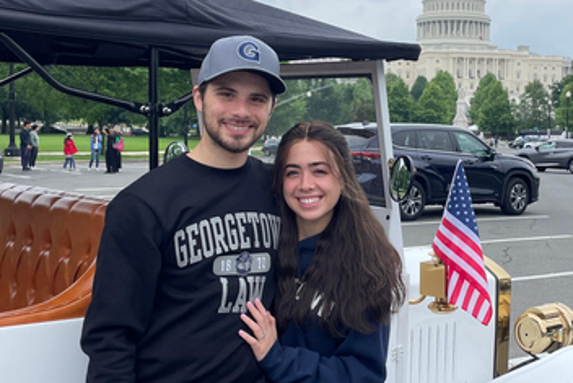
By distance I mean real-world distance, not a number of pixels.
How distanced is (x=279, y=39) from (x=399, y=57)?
591 mm

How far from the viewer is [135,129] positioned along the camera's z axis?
301cm

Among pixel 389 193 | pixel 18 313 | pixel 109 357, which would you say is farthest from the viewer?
pixel 389 193

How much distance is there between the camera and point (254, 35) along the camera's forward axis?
289 centimetres

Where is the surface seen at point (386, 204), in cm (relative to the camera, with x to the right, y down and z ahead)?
(38, 5, 332)

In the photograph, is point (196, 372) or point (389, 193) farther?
point (389, 193)

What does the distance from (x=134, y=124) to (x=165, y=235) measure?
3.86 ft

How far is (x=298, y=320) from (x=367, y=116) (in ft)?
4.37

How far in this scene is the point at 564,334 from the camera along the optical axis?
398cm

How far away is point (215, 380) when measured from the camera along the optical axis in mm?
2184

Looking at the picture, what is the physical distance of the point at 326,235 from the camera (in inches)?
92.5

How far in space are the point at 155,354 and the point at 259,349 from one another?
254 millimetres

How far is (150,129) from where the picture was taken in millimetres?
3101

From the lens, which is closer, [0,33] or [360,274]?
[360,274]

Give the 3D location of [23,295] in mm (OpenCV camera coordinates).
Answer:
(-1117, 448, 3818)

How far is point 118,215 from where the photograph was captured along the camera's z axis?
213 centimetres

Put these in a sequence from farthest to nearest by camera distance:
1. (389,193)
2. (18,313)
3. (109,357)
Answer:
1. (389,193)
2. (18,313)
3. (109,357)

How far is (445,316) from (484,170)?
45.1 ft

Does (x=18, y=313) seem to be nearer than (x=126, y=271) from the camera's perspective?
No

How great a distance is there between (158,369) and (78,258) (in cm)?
138

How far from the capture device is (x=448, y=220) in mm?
3624

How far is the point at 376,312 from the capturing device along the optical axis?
2.27 m

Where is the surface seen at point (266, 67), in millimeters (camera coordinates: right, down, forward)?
(-50, -317, 2278)
